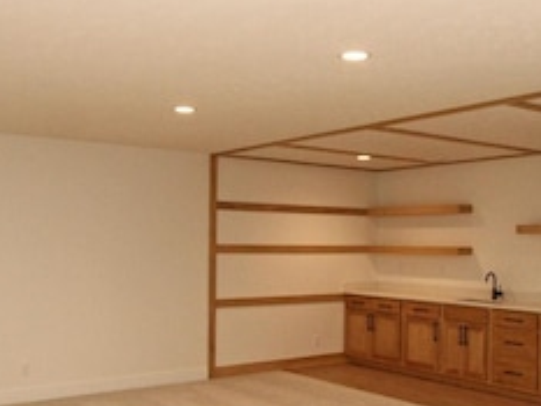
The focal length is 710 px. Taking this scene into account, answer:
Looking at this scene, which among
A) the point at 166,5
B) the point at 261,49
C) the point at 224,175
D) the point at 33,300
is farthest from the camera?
the point at 224,175

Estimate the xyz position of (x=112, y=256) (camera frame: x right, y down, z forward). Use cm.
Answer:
(-155, 55, 714)

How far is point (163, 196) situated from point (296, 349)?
245cm

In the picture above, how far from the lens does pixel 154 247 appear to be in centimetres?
742

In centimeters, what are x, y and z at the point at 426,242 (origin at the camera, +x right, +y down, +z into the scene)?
(188, 49, 849)

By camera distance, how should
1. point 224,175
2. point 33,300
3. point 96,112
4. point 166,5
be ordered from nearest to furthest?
1. point 166,5
2. point 96,112
3. point 33,300
4. point 224,175

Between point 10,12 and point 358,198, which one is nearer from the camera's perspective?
point 10,12

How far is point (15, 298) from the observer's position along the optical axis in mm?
6590

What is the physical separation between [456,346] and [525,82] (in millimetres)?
3770

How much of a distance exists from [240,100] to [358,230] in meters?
4.47

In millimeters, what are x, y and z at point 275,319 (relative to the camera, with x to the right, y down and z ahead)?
(65, 1373, 8257)

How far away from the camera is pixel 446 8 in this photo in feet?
9.99

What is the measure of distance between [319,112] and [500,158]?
10.2 feet

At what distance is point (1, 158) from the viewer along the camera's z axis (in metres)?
6.59

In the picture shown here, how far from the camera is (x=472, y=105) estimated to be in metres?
4.92

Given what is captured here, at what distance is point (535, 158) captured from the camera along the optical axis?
7.32 meters

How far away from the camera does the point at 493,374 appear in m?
6.83

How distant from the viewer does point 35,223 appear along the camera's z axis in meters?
6.73

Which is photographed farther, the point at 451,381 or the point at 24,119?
the point at 451,381

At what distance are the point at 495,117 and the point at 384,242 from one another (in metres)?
3.96

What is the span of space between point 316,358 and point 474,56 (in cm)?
552

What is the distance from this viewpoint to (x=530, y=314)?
6.52 metres

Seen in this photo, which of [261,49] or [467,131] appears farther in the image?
[467,131]
